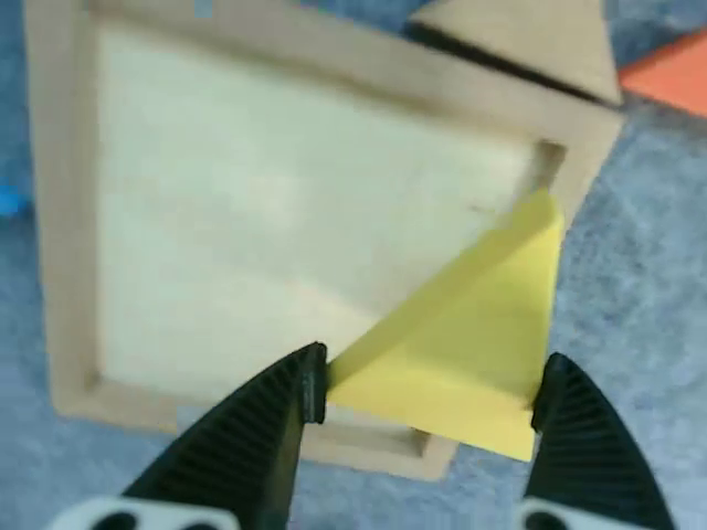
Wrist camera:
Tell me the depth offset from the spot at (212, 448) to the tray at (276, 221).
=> The gap is 3.7 cm.
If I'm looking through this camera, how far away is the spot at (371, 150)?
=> I'd say 11.5 cm.
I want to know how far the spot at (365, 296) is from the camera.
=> That's 13.4 cm.
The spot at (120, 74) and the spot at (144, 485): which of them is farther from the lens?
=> The farther one is the spot at (120, 74).
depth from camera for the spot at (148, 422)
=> Maybe 14.9 cm.
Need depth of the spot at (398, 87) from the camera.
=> 10.2 cm or so.
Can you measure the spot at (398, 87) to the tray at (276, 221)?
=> Roughly 4.4 cm.
